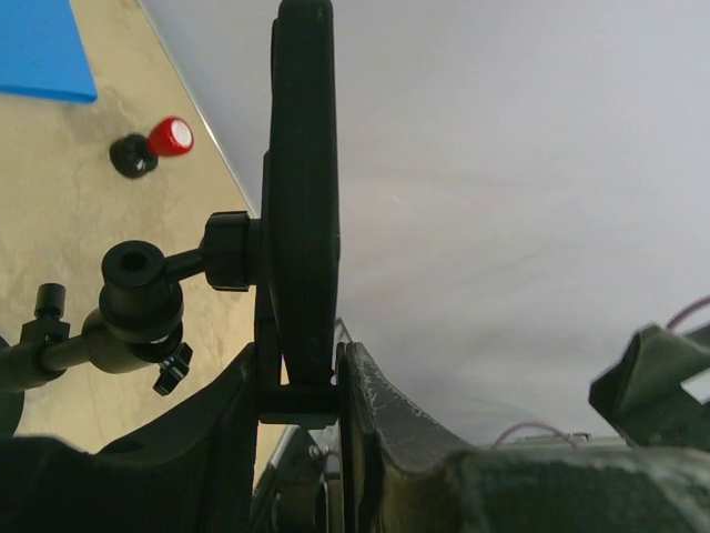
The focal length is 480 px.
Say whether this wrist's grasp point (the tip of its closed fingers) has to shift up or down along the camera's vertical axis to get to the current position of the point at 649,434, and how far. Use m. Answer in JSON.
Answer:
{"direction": "down", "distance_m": 0.068}

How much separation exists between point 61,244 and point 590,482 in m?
0.428

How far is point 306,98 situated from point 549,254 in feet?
1.867

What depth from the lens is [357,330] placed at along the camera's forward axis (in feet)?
2.452

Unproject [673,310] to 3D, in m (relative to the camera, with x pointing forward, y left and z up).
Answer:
(0.591, -0.388, -0.053)

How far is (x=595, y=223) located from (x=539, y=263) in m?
0.079

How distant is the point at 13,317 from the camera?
0.332m

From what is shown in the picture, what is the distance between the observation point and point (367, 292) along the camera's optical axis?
0.705m

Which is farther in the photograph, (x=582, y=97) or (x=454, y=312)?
(x=454, y=312)

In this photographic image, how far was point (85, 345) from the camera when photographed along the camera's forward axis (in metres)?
0.192

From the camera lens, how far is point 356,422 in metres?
0.100

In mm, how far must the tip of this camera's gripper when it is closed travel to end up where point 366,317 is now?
583

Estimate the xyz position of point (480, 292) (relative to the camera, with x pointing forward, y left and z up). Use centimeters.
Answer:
(65.3, -17.0, -3.5)

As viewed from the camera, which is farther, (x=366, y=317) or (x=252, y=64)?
(x=366, y=317)

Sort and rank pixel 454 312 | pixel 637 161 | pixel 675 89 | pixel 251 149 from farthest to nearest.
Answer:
pixel 454 312 → pixel 251 149 → pixel 637 161 → pixel 675 89

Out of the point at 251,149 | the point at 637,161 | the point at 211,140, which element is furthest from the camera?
the point at 251,149

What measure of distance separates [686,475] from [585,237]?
596mm

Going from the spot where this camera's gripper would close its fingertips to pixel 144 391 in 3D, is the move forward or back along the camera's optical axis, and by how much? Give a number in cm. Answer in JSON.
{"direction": "forward", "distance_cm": 26.9}

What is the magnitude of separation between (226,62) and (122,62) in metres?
0.141

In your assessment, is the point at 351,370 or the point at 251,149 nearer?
the point at 351,370

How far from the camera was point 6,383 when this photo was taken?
22.7cm

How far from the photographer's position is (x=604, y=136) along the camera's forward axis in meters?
0.515

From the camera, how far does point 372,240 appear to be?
65.8 cm

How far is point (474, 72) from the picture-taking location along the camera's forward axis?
1.699ft

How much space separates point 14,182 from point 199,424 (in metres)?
0.368

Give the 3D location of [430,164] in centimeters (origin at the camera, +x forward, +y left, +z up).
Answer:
(58.2, -9.1, 12.3)

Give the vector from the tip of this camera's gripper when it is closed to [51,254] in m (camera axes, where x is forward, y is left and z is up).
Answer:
(0.219, 0.227, 0.036)
